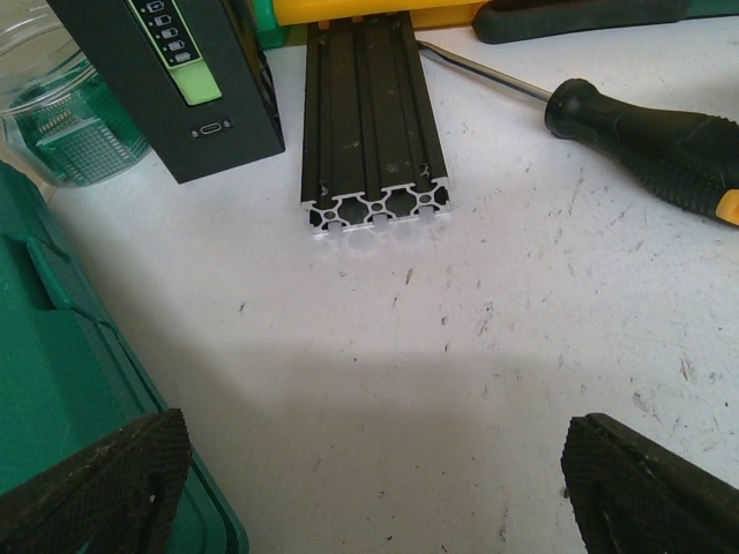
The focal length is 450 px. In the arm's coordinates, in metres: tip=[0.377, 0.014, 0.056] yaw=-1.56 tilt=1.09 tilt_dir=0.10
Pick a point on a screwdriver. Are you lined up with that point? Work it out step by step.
Screwdriver: at (681, 155)
Going straight down, the gripper lands at: (408, 489)
Error right in the picture ≈ 0.103 m
Error up in the picture ≈ 0.099 m
Picture right, in the arm's axes = (cos(yaw), sin(yaw)) = (cos(-1.56), sin(-1.56)) = (0.011, -1.000)
Picture up, in the arm's axes = (-sin(yaw), cos(yaw)) = (1.000, 0.011)
Move = error right × picture right + error up × picture up = 0.103 × (0.011, -1.000) + 0.099 × (1.000, 0.011) = (0.100, -0.102) m
New position = tip + move = (0.377, 0.014) + (0.100, -0.102) = (0.477, -0.088) m
Distance to move = √(0.100² + (-0.102)²) = 0.143 m
Lined up (within 0.02 m)? 0.143 ≥ 0.02, so no
